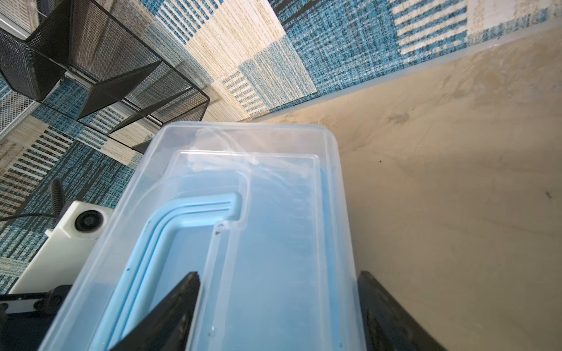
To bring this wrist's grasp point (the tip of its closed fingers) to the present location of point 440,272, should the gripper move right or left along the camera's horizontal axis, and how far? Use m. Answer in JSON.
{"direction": "right", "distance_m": 0.126}

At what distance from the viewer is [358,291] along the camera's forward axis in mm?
92

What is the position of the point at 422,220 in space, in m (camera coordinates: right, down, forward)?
(0.128, 0.039, 0.175)

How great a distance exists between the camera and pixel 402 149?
21.6 cm

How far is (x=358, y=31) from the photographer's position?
0.28 metres

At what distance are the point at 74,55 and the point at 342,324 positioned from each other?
832mm

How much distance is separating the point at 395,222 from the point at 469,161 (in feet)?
0.26

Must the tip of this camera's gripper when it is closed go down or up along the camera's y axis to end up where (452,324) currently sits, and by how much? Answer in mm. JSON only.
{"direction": "down", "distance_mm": 47}

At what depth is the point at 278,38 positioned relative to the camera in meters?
0.33

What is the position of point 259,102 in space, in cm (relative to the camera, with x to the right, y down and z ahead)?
(-4.4, -15.5, 46.4)

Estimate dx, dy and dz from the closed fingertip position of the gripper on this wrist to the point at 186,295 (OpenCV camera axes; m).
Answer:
(-0.036, -0.004, -0.014)

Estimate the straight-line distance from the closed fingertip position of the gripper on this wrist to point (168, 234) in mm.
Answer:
71

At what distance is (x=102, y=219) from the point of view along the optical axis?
0.21 meters

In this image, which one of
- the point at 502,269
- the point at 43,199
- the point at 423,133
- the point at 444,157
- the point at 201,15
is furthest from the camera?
the point at 43,199

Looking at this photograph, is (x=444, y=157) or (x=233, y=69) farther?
(x=233, y=69)

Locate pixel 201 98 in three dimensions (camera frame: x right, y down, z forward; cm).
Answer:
(-18.5, -16.9, 47.9)

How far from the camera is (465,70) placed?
215 millimetres

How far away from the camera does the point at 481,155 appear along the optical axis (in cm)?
17.1

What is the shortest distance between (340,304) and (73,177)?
2.695ft

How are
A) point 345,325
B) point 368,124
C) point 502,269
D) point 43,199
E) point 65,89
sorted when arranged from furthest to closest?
1. point 65,89
2. point 43,199
3. point 368,124
4. point 502,269
5. point 345,325

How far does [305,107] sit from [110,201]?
0.70 meters

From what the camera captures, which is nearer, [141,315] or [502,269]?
[141,315]

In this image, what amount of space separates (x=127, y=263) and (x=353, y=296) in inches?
4.56

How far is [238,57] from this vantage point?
38.4 cm

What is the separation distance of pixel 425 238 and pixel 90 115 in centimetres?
88.2

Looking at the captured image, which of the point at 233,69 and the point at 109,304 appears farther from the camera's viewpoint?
the point at 233,69

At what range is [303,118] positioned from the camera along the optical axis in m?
0.35
